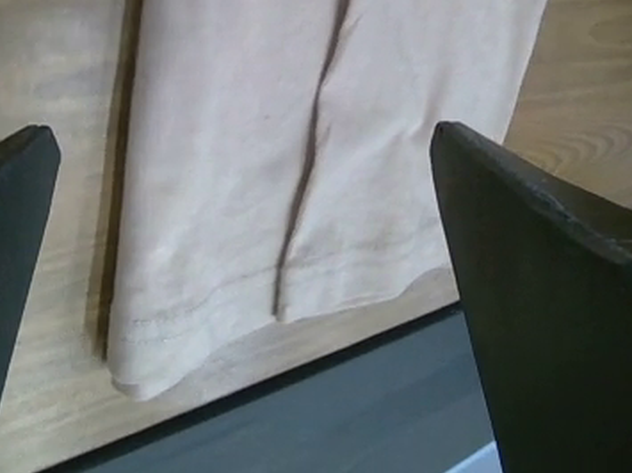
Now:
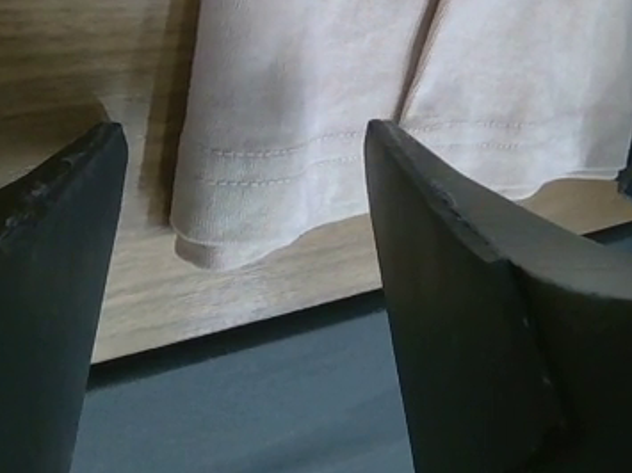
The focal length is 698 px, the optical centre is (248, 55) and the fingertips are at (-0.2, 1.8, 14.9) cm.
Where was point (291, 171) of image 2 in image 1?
[193, 324]
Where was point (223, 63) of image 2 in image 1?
[138, 262]
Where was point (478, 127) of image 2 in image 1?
[351, 251]
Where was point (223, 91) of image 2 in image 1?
[139, 281]
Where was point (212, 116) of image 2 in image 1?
[132, 298]
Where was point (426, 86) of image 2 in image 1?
[303, 234]
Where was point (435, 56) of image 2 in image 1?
[309, 212]
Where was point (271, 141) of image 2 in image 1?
[176, 307]
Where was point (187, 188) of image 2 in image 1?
[117, 346]
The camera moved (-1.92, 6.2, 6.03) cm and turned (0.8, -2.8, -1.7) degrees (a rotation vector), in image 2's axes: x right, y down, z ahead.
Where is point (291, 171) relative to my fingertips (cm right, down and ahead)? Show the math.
In image 1: (193, 324)
Lens distortion: small
Corrected for the turn = (193, 324) rotated by (-0.8, 2.8, 1.7) degrees = (219, 333)
Shift in y = 333 - 171 = 162 px
Pixels from centre = 333 - 55 = 278 px
Depth = (focal length * move down - pixels from centre * move ahead) / shift = (698 * 6.2 - 278 * 6.03) / 162 = (4327.6 - 1676.34) / 162 = 2651.26 / 162 = 16.4 cm
Right of the camera = (x - centre x) * depth / focal length = (291 - 248) * 16.4 / 698 = 1.0 cm
Down from the camera = (y - centre y) * depth / focal length = (171 - 55) * 16.4 / 698 = 2.7 cm
From the fingertips = (right, down, depth) - fingertips = (1.0, 2.7, 16.4) - (-0.2, 1.8, 14.9) = (1.2, 0.9, 1.5) cm
Between the fingers? maybe
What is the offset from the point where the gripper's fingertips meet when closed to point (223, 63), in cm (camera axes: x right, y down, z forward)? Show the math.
In image 1: (138, 262)
Lens distortion: small
Corrected for the turn = (138, 262) rotated by (-0.8, 2.8, 1.7) degrees = (166, 268)
Shift in y = 268 - 63 = 205 px
Pixels from centre = 268 - 55 = 213 px
Depth = (focal length * move down - pixels from centre * move ahead) / shift = (698 * 6.2 - 213 * 6.03) / 205 = (4327.6 - 1284.39) / 205 = 3043.21 / 205 = 14.8 cm
Right of the camera = (x - centre x) * depth / focal length = (223 - 248) * 14.8 / 698 = -0.5 cm
Down from the camera = (y - centre y) * depth / focal length = (63 - 55) * 14.8 / 698 = 0.2 cm
From the fingertips = (right, down, depth) - fingertips = (-0.5, 0.2, 14.8) - (-0.2, 1.8, 14.9) = (-0.3, -1.6, -0.1) cm
Between the fingers? maybe
